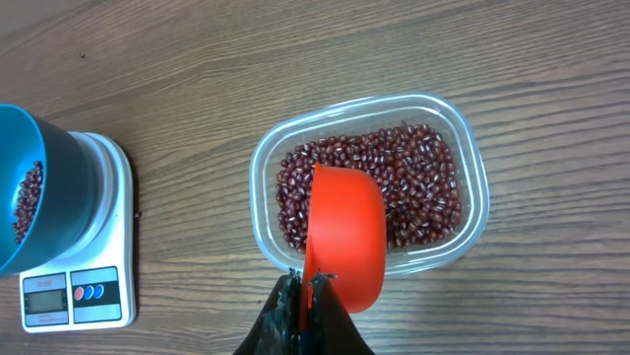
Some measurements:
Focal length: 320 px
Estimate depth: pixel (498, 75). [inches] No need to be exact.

about 11 in

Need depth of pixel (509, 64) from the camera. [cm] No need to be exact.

about 27 cm

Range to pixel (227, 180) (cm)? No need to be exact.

about 33 cm

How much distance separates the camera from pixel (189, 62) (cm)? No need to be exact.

about 38 cm

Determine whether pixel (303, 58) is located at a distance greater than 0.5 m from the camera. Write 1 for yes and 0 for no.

0

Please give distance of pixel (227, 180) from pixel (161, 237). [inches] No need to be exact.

about 4 in

